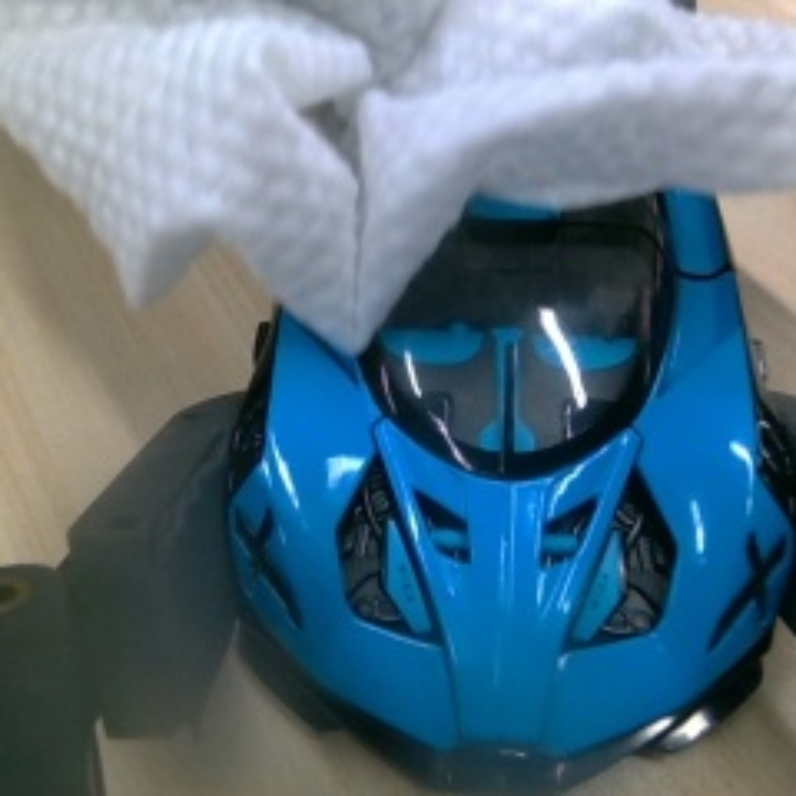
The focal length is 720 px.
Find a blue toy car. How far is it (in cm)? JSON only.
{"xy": [512, 532], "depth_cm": 8.2}
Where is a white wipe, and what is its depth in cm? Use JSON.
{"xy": [293, 131], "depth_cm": 7.6}
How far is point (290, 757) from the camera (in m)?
0.092
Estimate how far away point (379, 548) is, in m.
0.083
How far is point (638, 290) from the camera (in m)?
0.088
